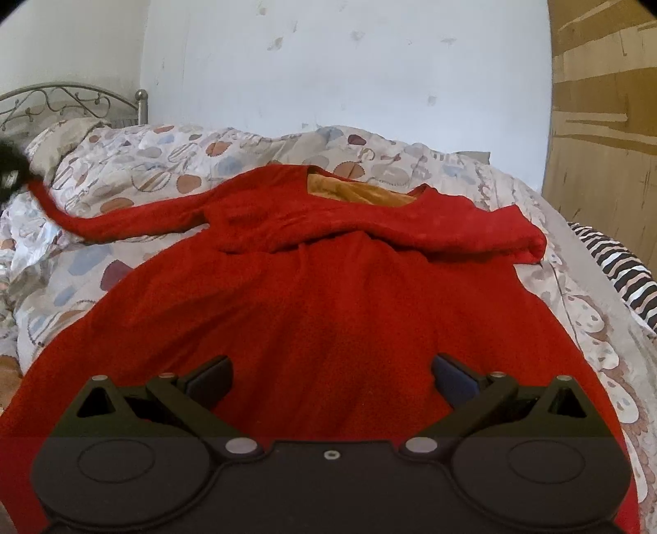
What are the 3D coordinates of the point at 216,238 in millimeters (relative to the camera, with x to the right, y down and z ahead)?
(-117, -47, 294)

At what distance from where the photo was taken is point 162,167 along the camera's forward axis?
566 mm

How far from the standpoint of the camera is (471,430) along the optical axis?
0.061m

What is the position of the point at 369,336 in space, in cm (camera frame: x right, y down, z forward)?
(2.1, 2.9, 16.7)

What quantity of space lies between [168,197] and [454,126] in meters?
1.262

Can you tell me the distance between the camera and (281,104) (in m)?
1.337

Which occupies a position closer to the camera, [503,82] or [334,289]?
[334,289]

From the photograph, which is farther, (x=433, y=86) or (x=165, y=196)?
(x=433, y=86)

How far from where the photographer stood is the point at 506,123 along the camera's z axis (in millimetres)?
1123

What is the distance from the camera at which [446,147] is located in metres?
1.261

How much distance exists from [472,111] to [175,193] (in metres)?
1.308

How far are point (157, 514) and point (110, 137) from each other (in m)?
1.065

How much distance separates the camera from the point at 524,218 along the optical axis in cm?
33.8

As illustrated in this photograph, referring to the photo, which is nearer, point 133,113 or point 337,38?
point 337,38

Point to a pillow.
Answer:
[61, 135]

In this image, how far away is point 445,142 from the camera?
1.251 metres

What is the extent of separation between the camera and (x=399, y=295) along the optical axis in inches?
7.90

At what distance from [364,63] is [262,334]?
1465 millimetres

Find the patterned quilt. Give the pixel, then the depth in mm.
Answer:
(254, 152), 571 mm

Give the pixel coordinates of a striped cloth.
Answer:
[620,267]
